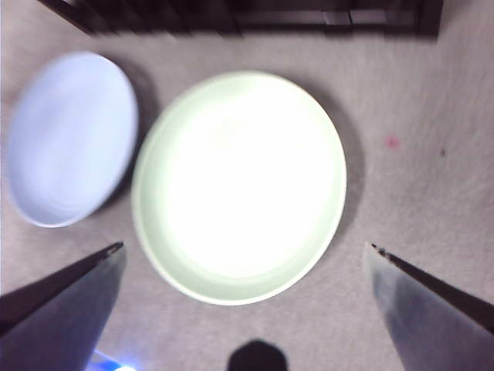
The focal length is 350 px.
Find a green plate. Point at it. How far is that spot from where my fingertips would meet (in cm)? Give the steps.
Where the fingertips would meet: pixel (255, 268), depth ≈ 12.3 cm
Green plate: pixel (239, 187), depth ≈ 32.3 cm
Ahead = object depth - fingertip depth = 32.3 - 12.3 = 20.0 cm
Right of the fingertips ≈ -1.4 cm
Down from the fingertips ≈ -2.7 cm
Total distance = sqrt(ahead^2 + right^2 + down^2) = sqrt(20.0^2 + (-1.4)^2 + (-2.7)^2) = 20.2 cm
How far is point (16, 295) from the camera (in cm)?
8.2
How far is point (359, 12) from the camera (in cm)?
29.0
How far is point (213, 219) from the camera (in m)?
0.33
